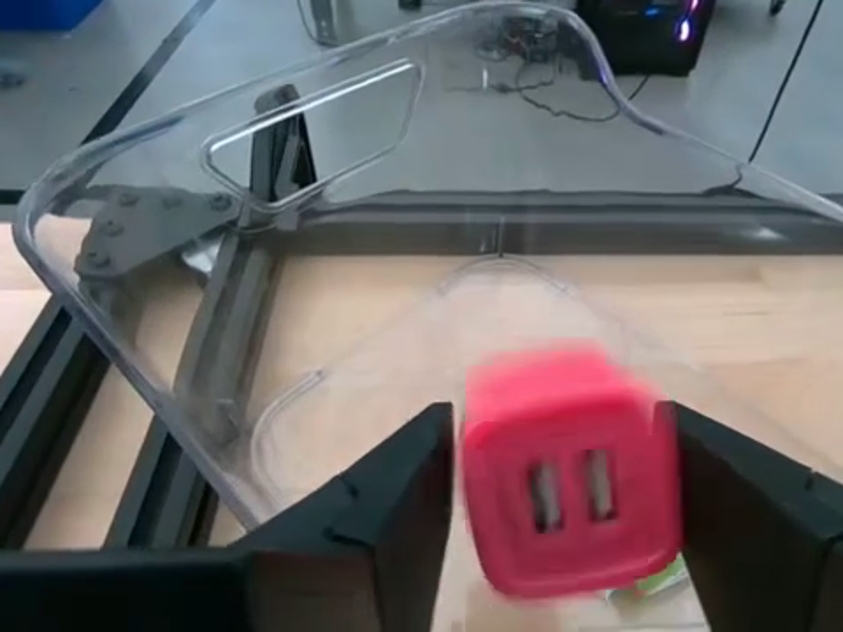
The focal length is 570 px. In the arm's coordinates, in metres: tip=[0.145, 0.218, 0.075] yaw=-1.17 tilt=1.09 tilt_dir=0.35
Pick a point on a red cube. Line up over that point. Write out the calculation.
Red cube: pixel (573, 466)
Where the gripper would land: (550, 421)
Offset right in the image ~ 0.000 m
Offset up in the image ~ -0.018 m
Image right, in the arm's axes = (cos(yaw), sin(yaw)) = (cos(-1.17), sin(-1.17)) = (0.390, -0.921)
Image up, in the arm's axes = (-sin(yaw), cos(yaw)) = (0.921, 0.390)
Move = offset right * image right + offset up * image up = 0.000 * (0.390, -0.921) + (-0.018) * (0.921, 0.390) = (-0.017, -0.007) m
New position = tip + move = (0.145, 0.218) + (-0.017, -0.007) = (0.128, 0.211) m
Distance to move = sqrt((-0.017)**2 + (-0.007)**2) = 0.018 m
Already lined up (within 0.02 m)? 0.018 < 0.02, so yes
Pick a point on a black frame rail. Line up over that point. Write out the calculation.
Black frame rail: pixel (195, 367)
Where the gripper would land: (550, 421)
Offset right in the image ~ -0.109 m
Offset up in the image ~ 0.061 m
Image right, in the arm's axes = (cos(yaw), sin(yaw)) = (cos(-1.17), sin(-1.17)) = (0.390, -0.921)
Image up, in the arm's axes = (-sin(yaw), cos(yaw)) = (0.921, 0.390)
Move = offset right * image right + offset up * image up = -0.109 * (0.390, -0.921) + 0.061 * (0.921, 0.390) = (0.014, 0.124) m
New position = tip + move = (0.145, 0.218) + (0.014, 0.124) = (0.159, 0.342) m
Distance to move = sqrt(0.014**2 + 0.124**2) = 0.125 m
Already lined up (within 0.02 m)? 0.125 >= 0.02, so no
